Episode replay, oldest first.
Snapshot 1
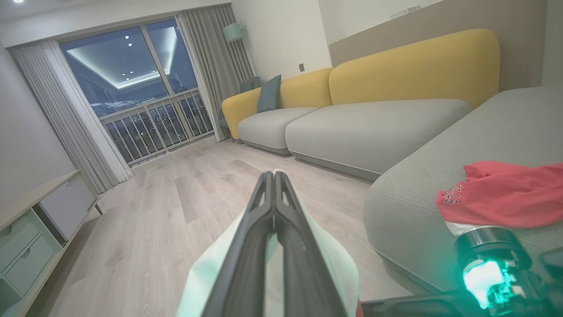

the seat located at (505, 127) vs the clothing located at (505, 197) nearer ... clothing
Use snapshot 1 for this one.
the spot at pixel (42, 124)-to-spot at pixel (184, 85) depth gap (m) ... 1.46
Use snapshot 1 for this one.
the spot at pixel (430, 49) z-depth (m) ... 1.28
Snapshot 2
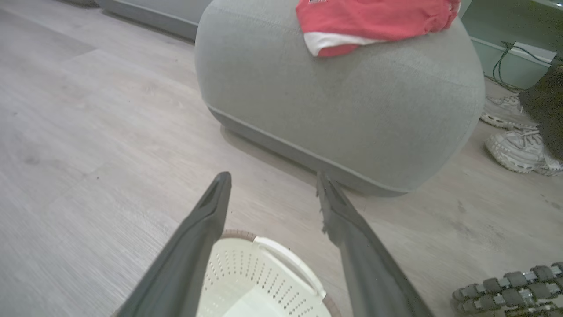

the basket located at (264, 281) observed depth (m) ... 0.38
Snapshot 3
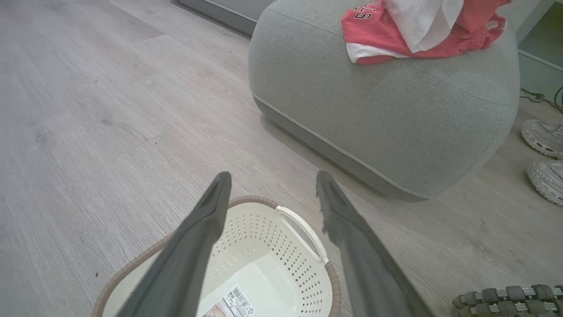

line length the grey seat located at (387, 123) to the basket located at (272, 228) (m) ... 0.31
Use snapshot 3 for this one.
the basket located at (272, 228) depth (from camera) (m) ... 0.42
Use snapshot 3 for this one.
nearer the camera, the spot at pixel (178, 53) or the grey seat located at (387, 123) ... grey seat located at (387, 123)
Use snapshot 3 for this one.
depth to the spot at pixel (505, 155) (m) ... 0.79
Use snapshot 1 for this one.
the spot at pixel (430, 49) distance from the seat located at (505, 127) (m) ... 0.81
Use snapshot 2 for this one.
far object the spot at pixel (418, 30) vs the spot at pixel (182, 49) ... spot at pixel (182, 49)
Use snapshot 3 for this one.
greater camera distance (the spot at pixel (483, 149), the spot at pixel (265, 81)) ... spot at pixel (265, 81)
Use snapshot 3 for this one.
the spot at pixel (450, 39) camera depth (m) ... 0.34
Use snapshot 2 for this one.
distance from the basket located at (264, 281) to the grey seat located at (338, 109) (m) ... 0.34
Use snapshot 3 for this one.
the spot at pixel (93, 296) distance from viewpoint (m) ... 0.39
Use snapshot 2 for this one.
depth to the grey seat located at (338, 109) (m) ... 0.40
